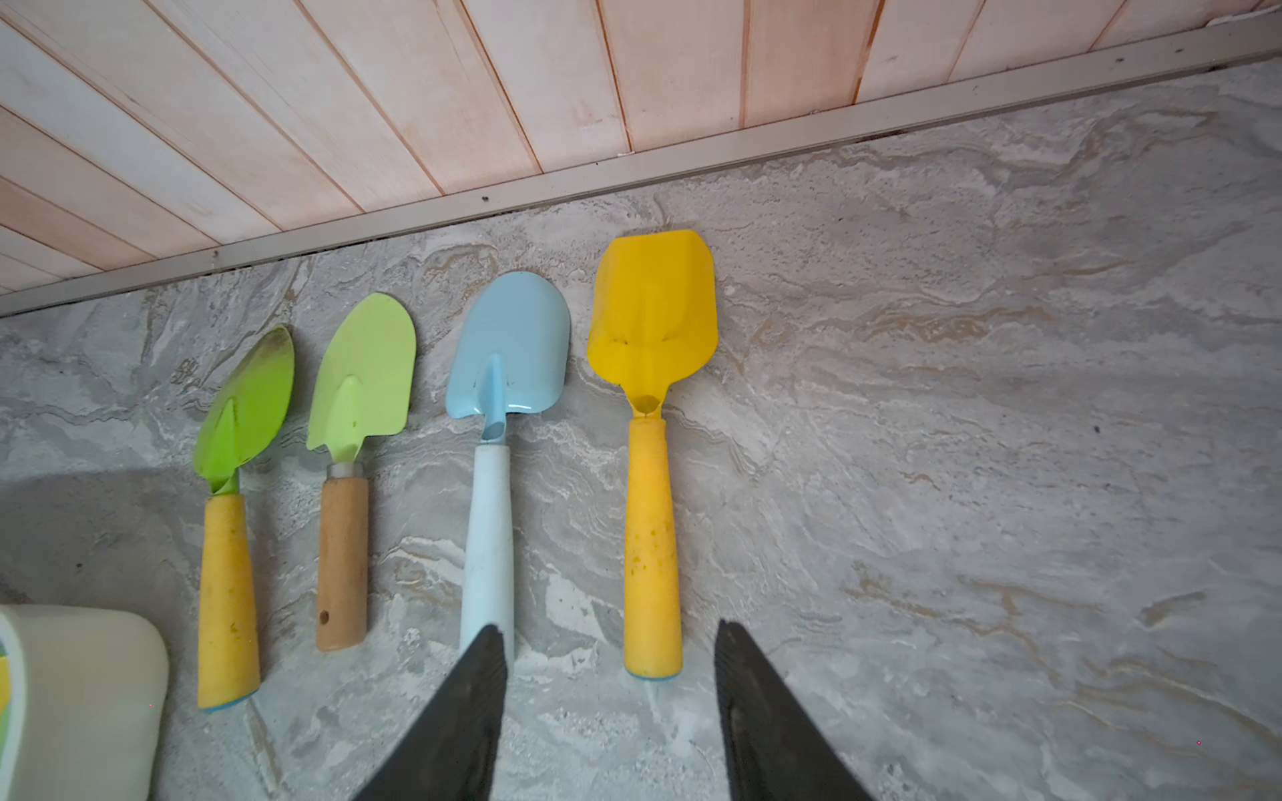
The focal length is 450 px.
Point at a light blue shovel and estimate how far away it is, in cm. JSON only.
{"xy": [514, 343], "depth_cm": 23.9}
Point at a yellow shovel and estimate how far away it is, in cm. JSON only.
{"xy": [652, 340], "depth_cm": 20.7}
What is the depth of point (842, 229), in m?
0.229
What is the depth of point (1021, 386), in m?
0.195
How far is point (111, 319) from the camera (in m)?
0.350
